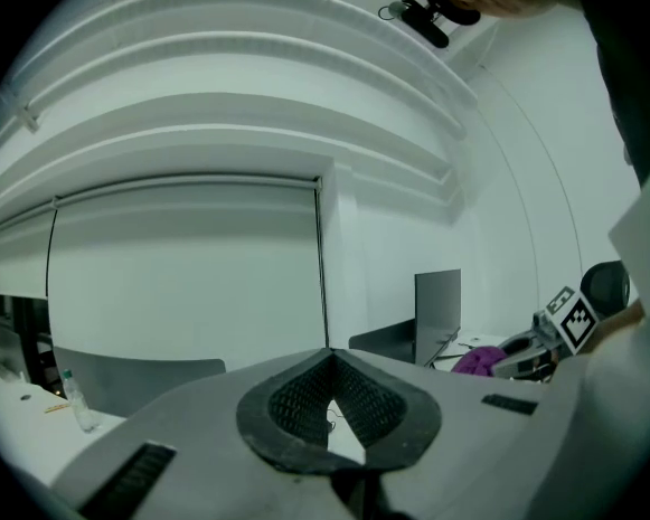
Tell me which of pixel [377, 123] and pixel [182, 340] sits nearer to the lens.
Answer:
Pixel [182, 340], it seems.
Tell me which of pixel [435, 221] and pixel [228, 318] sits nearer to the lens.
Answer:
Pixel [228, 318], it seems.
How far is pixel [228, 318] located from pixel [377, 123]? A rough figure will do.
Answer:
127 cm
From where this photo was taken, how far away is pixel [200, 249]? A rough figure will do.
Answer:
68 cm.
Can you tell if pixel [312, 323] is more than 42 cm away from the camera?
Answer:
yep
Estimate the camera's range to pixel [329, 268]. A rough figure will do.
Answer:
It's roughly 81 cm from the lens.
